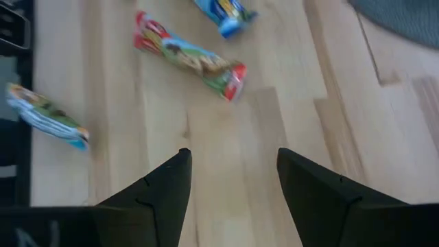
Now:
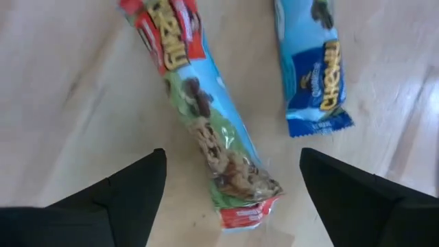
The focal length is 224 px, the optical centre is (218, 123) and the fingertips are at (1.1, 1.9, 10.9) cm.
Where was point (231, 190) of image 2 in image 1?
[212, 74]
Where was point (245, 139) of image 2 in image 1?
[203, 51]
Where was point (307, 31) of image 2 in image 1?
out of view
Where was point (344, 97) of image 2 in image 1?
[239, 5]
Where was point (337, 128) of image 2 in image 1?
[248, 20]
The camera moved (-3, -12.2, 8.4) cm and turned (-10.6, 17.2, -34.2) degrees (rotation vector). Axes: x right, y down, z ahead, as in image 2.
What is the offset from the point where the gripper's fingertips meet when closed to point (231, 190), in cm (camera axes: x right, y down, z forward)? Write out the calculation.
Match in image 1: (212, 74)
Lens distortion: small
With the camera's turn undone = (212, 74) rotated by (10.6, -17.2, 34.2) degrees = (189, 13)
Parallax in y = 13 − 190 = -177 px
Pixels from centre = 13 − 123 = -110 px
Depth = (focal length × move down − pixels from centre × move ahead) ÷ parallax = (224 × (-12.2) − (-110) × 8.4) ÷ (-177) = (-2732.8 − (-924)) ÷ (-177) = -1808.8 ÷ (-177) = 10.2 cm
Right of the camera = (x − centre x) × depth ÷ focal length = (231 − 218) × 10.2 ÷ 224 = 0.6 cm
Down from the camera = (y − centre y) × depth ÷ focal length = (190 − 123) × 10.2 ÷ 224 = 3.1 cm
Offset = (right, down, depth) − fingertips = (0.6, 3.1, 10.2) − (1.1, 1.9, 10.9) = (-0.5, 1.2, -0.7) cm
Is that point where the fingertips would close? yes
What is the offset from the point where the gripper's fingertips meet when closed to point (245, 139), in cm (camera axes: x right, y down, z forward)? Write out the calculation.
Match in image 1: (203, 51)
Lens distortion: small
With the camera's turn undone = (203, 51) rotated by (10.6, -17.2, 34.2) degrees = (195, -16)
Parallax in y = -16 − 139 = -155 px
Pixels from centre = -16 − 123 = -139 px
Depth = (focal length × move down − pixels from centre × move ahead) ÷ parallax = (224 × (-12.2) − (-139) × 8.4) ÷ (-155) = (-2732.8 − (-1167.6)) ÷ (-155) = -1565.2 ÷ (-155) = 10.1 cm
Right of the camera = (x − centre x) × depth ÷ focal length = (245 − 218) × 10.1 ÷ 224 = 1.2 cm
Down from the camera = (y − centre y) × depth ÷ focal length = (139 − 123) × 10.1 ÷ 224 = 0.7 cm
Offset = (right, down, depth) − fingertips = (1.2, 0.7, 10.1) − (1.1, 1.9, 10.9) = (0.1, -1.2, -0.8) cm
Is that point where the fingertips would close? maybe
